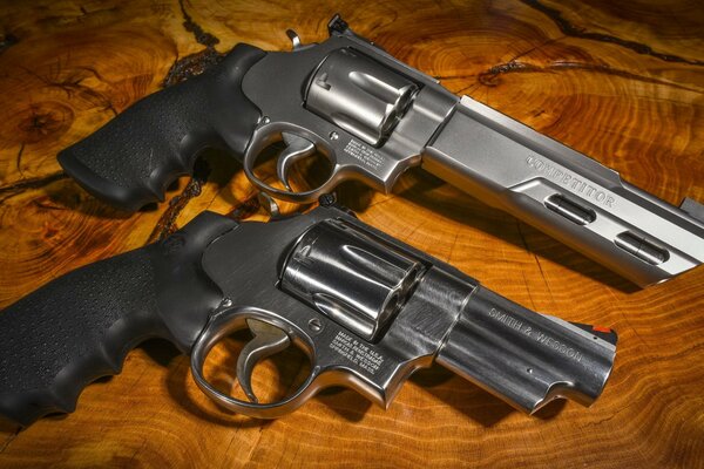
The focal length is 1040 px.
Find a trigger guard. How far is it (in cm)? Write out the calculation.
Position in the image: (224, 330)
Opposite edges: (207, 324), (292, 410)
Apparent size = √((292 − 207)² + (410 − 324)²) = 121 px
Physical size ≈ 5.2 cm
Distance from the camera = focal length × physical size / apparent size = 1040 × 5.2 / 121 = 44.7 cm
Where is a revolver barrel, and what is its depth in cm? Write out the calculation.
Position in the image: (527, 354)
Opposite edges: (449, 335), (609, 373)
Apparent size = √((609 − 449)² + (373 − 335)²) = 164 px
Physical size ≈ 6.6 cm
Distance from the camera = focal length × physical size / apparent size = 1040 × 6.6 / 164 = 41.9 cm
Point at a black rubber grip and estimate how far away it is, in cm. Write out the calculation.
Position in the image: (166, 135)
Opposite edges: (83, 187), (264, 53)
Apparent size = √((264 − 83)² + (187 − 53)²) = 225 px
Physical size ≈ 10.7 cm
Distance from the camera = focal length × physical size / apparent size = 1040 × 10.7 / 225 = 49.5 cm
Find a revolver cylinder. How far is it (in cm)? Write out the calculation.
Position in the image: (350, 277)
Opposite edges: (290, 253), (405, 299)
Apparent size = √((405 − 290)² + (299 − 253)²) = 124 px
Physical size ≈ 5.3 cm
Distance from the camera = focal length × physical size / apparent size = 1040 × 5.3 / 124 = 44.5 cm
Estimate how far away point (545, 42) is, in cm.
58.0
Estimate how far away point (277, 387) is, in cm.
47.0
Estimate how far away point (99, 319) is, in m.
0.44
